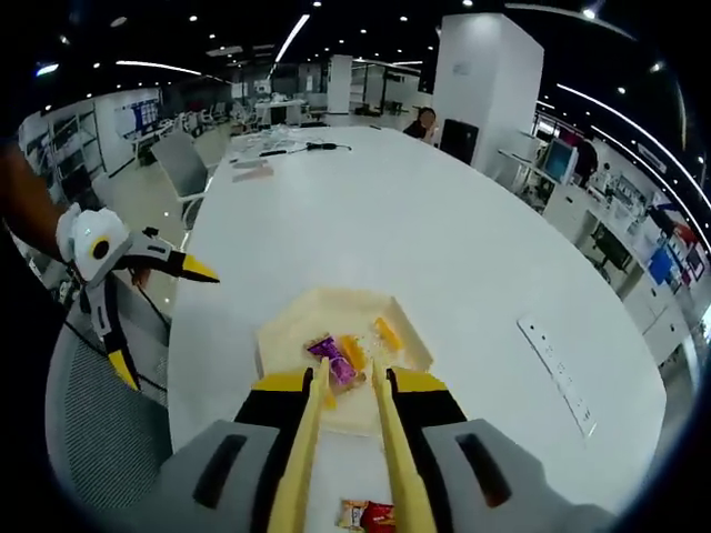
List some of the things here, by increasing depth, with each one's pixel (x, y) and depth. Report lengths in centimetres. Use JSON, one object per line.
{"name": "purple candy wrapper", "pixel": [341, 371], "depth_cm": 25.6}
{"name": "beige octagonal tray", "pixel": [338, 312], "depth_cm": 34.1}
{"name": "gray mesh chair", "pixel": [177, 154], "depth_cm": 99.0}
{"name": "computer monitor", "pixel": [459, 139], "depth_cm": 217.0}

